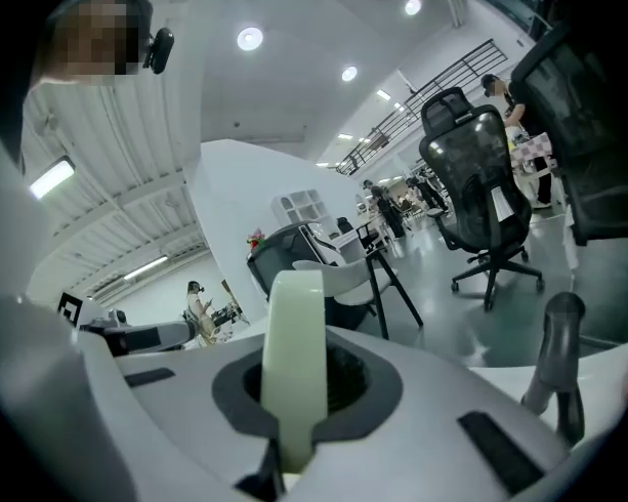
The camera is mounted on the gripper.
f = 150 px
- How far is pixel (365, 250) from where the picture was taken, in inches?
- 123.3 in
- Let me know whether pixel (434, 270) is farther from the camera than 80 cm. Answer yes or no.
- yes
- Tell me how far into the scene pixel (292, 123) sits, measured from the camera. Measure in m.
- 5.236 m
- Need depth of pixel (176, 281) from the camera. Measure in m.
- 3.283 m
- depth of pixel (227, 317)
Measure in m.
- 1.997 m
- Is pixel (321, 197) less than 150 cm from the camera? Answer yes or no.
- no
